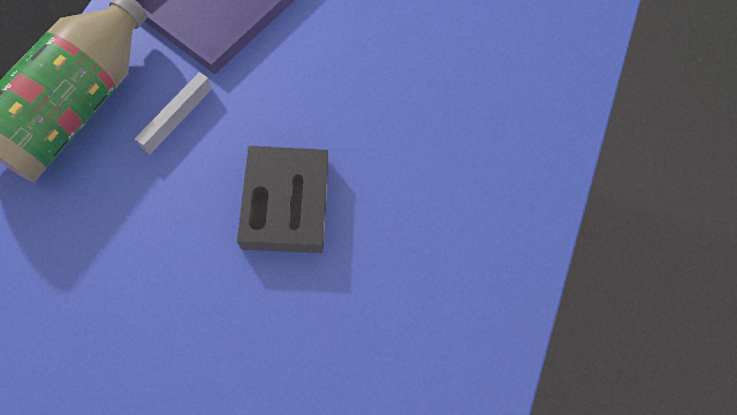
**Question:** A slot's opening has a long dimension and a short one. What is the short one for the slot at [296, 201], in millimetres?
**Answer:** 9 mm

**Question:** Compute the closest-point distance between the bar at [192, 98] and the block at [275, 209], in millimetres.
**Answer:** 74 mm

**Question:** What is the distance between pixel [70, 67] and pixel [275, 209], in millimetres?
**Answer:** 200 mm

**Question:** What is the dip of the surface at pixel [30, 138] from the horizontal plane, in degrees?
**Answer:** 56 deg

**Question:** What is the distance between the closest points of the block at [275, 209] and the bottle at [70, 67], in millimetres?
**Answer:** 130 mm

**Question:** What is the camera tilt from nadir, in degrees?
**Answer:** 20 deg

